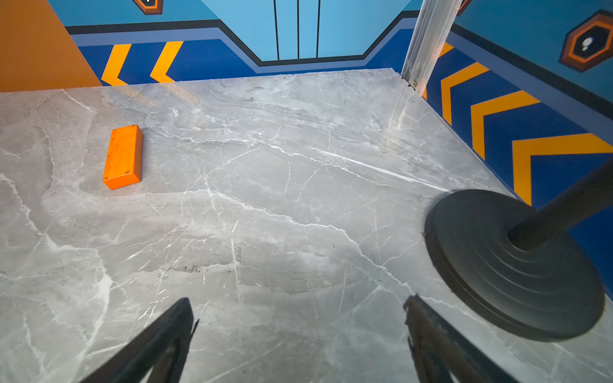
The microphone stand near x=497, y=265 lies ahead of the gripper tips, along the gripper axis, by 6 cm.
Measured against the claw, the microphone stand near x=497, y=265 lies right.
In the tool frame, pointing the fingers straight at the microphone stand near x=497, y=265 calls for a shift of 15 cm right and 3 cm down.
